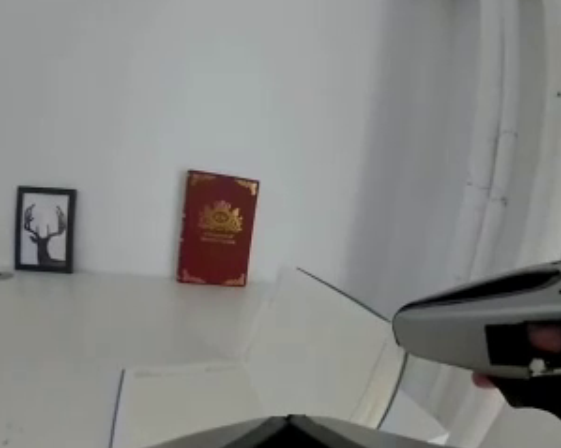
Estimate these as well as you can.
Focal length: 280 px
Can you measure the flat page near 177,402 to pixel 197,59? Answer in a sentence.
The distance from the flat page near 177,402 to pixel 197,59 is 73.0 cm.
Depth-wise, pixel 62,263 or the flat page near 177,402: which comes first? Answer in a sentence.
Of pixel 62,263 and the flat page near 177,402, nearest the camera position is the flat page near 177,402.
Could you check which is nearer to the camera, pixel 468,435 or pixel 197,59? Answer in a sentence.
Between pixel 197,59 and pixel 468,435, the nearer to the camera turns out to be pixel 468,435.
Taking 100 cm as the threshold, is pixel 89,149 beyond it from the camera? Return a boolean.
False
